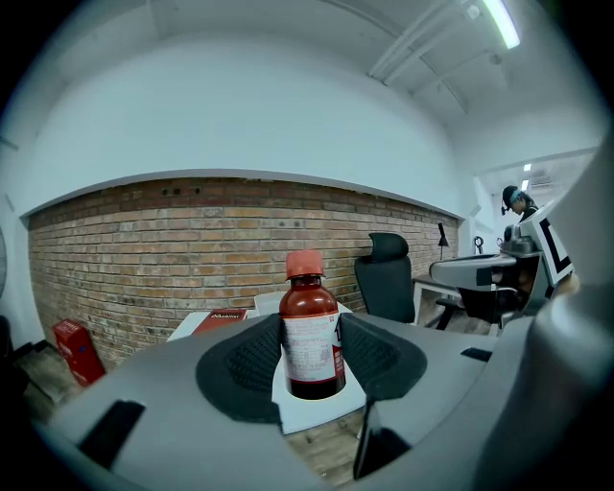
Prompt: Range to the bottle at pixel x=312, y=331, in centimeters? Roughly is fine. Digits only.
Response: 8

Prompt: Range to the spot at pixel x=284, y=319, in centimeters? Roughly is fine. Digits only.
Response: 9

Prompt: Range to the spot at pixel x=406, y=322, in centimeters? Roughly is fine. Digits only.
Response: 74

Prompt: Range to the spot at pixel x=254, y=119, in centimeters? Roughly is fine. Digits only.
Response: 53

